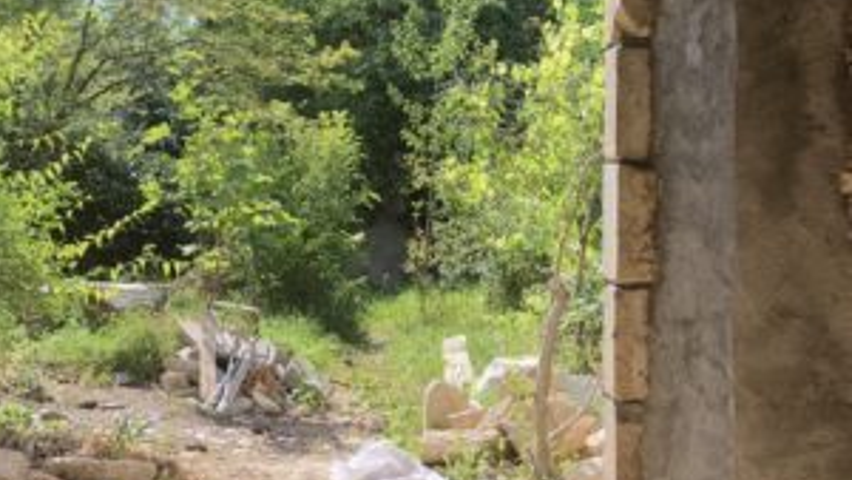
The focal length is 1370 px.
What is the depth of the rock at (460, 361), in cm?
957.4
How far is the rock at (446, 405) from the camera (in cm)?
842.2
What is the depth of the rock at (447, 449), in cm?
780.5
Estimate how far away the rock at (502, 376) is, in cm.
839.1
